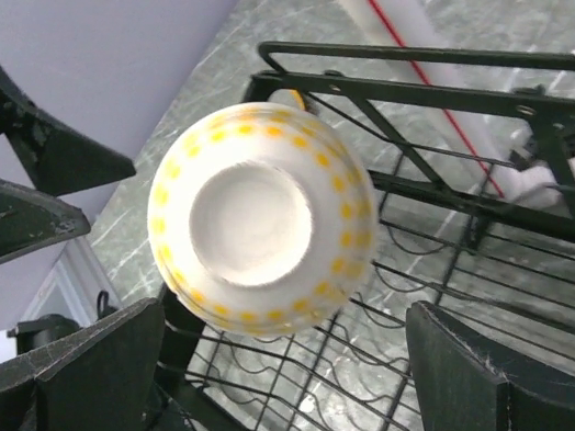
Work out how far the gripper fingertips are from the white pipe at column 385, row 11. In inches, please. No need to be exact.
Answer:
5 in from the fingertips.
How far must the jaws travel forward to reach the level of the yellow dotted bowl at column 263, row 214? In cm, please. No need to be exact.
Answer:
About 6 cm, forward only.
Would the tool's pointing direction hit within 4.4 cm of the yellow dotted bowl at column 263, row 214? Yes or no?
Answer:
yes
